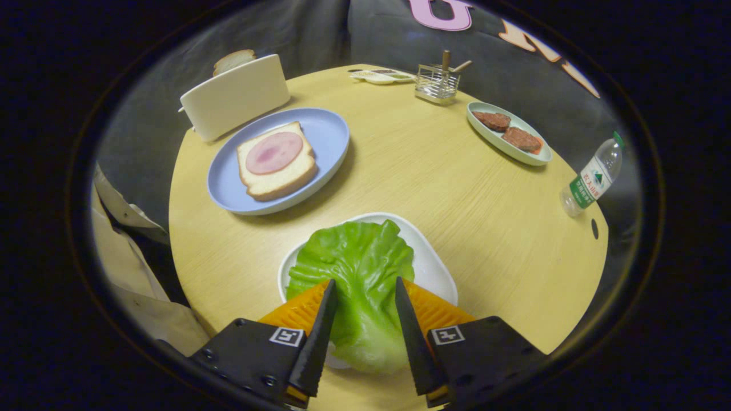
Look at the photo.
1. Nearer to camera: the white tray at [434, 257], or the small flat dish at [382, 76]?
Closer: the white tray
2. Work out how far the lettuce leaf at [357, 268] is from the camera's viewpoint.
Its depth is about 0.147 meters.
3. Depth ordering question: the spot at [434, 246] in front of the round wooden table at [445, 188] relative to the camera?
Yep
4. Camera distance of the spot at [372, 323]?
It's roughly 0.116 meters from the lens.
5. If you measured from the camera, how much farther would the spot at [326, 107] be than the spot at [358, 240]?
0.155 meters behind.
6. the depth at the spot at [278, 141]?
Roughly 0.218 meters.
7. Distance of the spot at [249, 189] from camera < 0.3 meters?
Yep
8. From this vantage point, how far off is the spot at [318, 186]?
0.182 meters or so.
